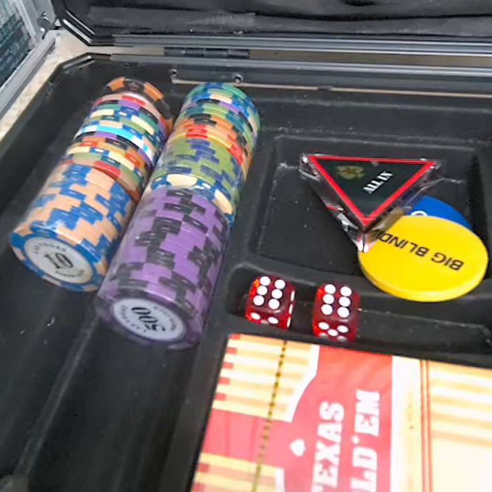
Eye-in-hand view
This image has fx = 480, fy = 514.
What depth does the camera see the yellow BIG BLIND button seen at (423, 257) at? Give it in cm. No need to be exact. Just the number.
18

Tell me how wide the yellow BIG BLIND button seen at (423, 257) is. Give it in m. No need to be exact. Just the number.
0.04

